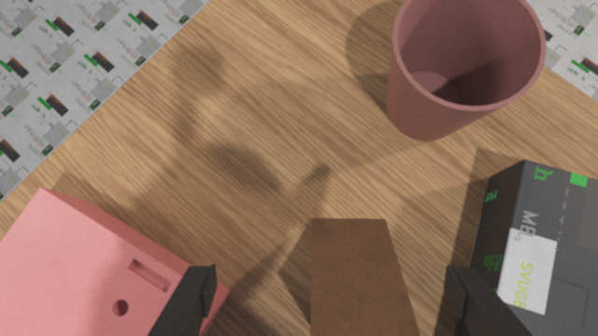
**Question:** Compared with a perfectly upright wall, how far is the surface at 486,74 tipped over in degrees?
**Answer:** 8

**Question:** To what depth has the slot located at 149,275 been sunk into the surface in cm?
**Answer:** 0.4

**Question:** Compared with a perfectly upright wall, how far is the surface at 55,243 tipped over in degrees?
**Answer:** 90

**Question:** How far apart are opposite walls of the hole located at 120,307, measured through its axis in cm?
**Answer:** 1.0

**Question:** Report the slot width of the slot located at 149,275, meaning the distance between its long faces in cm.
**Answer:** 0.7

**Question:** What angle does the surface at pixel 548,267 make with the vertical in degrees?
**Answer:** 90

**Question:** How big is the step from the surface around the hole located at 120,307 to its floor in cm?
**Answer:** 1.0

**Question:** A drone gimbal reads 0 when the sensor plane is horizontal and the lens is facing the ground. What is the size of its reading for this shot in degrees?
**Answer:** 14

